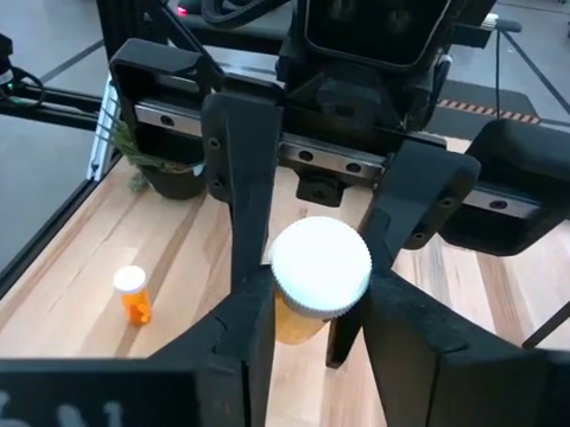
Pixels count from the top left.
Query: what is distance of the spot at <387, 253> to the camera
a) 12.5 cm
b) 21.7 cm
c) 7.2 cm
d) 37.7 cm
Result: a
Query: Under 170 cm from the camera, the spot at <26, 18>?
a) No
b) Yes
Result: a
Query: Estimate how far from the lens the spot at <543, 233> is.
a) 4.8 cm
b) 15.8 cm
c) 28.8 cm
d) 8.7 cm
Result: b
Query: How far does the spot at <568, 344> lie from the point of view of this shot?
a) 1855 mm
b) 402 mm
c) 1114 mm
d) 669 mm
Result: b
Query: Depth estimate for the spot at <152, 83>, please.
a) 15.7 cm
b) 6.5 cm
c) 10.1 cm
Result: a
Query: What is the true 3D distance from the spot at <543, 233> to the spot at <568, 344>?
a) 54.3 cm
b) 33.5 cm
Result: b
